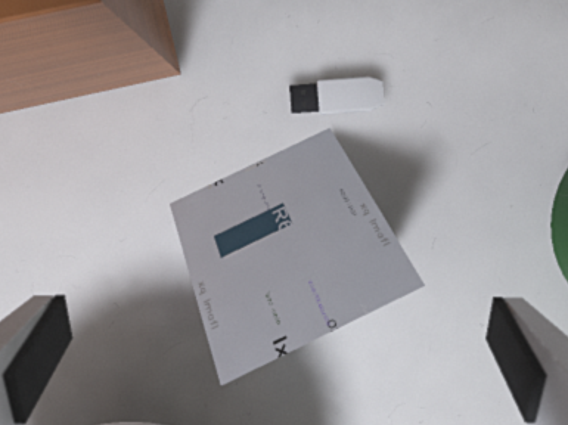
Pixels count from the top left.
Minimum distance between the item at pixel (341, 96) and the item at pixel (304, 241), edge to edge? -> 0.6 centimetres
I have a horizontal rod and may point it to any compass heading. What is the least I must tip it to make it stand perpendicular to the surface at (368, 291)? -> 47°
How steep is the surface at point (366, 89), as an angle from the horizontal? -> 3°
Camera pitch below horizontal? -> 84°
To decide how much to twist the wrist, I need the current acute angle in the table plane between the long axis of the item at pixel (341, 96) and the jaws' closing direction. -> 5°
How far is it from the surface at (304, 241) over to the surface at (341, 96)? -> 6.6 centimetres
